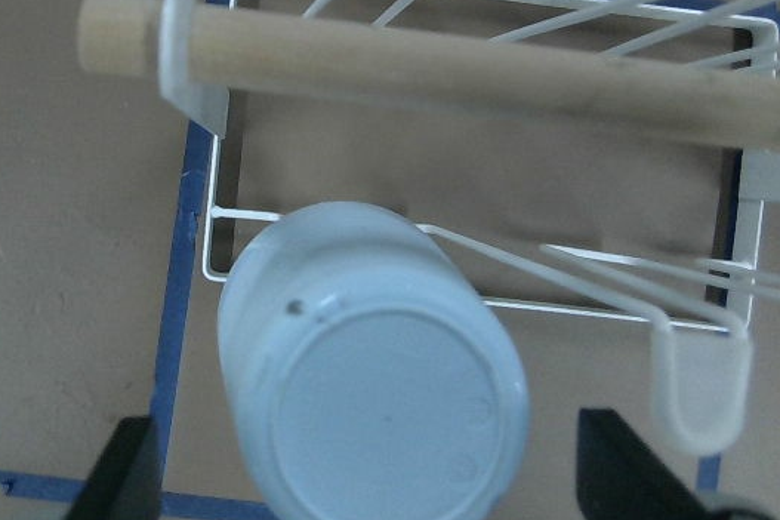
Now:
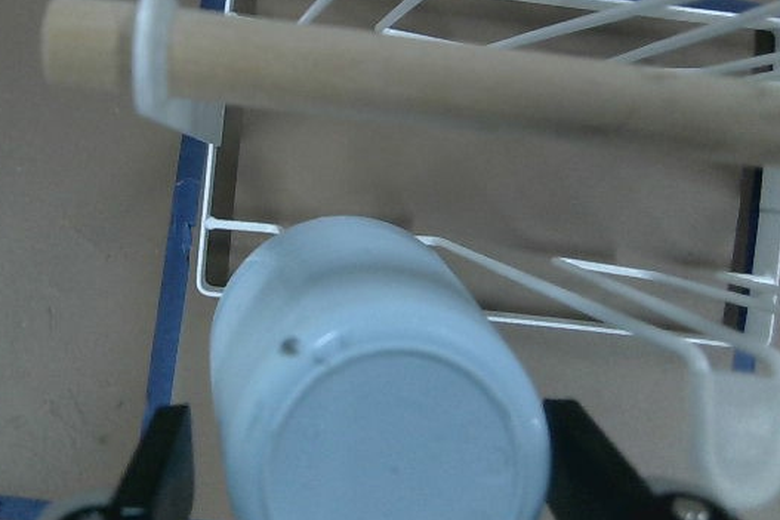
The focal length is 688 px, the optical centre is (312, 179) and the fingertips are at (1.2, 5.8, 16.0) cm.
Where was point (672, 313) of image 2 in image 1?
[655, 292]
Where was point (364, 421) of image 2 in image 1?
[361, 373]
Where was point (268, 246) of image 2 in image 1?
[270, 229]
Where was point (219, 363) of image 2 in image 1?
[228, 333]
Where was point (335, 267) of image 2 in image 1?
[334, 242]
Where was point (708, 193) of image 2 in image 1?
[688, 184]
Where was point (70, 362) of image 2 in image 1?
[81, 344]
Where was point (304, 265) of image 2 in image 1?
[305, 242]
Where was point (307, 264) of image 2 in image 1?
[308, 240]
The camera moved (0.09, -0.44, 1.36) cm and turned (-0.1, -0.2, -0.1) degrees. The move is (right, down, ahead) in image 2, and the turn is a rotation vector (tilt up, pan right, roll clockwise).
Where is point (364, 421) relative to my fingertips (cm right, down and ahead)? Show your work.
In image 1: (361, 373)
Lens distortion: small
Corrected for the turn = (361, 373) rotated by (0.1, 0.2, 0.1) degrees = (363, 372)
Parallax in y = 372 − 421 = -49 px
Pixels from centre = 372 − 179 = 193 px
Depth = (focal length × move down − pixels from centre × move ahead) / parallax = (688 × (-0.44) − 193 × 1.36) / (-49) = (-302.72 − 262.48) / (-49) = -565.2 / (-49) = 11.5 cm
Right of the camera = (x − centre x) × depth / focal length = (364 − 312) × 11.5 / 688 = 0.9 cm
Down from the camera = (y − centre y) × depth / focal length = (421 − 179) × 11.5 / 688 = 4.0 cm
Offset = (right, down, depth) − fingertips = (0.9, 4.0, 11.5) − (1.2, 5.8, 16.0) = (-0.3, -1.8, -4.5) cm
Between the fingers? no
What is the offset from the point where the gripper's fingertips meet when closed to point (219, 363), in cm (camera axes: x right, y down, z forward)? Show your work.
In image 1: (228, 333)
Lens distortion: small
Corrected for the turn = (228, 333) rotated by (0.1, 0.2, 0.1) degrees = (230, 332)
Parallax in y = 332 − 363 = -31 px
Pixels from centre = 332 − 179 = 153 px
Depth = (focal length × move down − pixels from centre × move ahead) / parallax = (688 × (-0.44) − 153 × 1.36) / (-31) = (-302.72 − 208.08) / (-31) = -510.8 / (-31) = 16.5 cm
Right of the camera = (x − centre x) × depth / focal length = (219 − 312) × 16.5 / 688 = -2.2 cm
Down from the camera = (y − centre y) × depth / focal length = (363 − 179) × 16.5 / 688 = 4.4 cm
Offset = (right, down, depth) − fingertips = (-2.2, 4.4, 16.5) − (1.2, 5.8, 16.0) = (-3.4, -1.4, 0.5) cm
Between the fingers? maybe
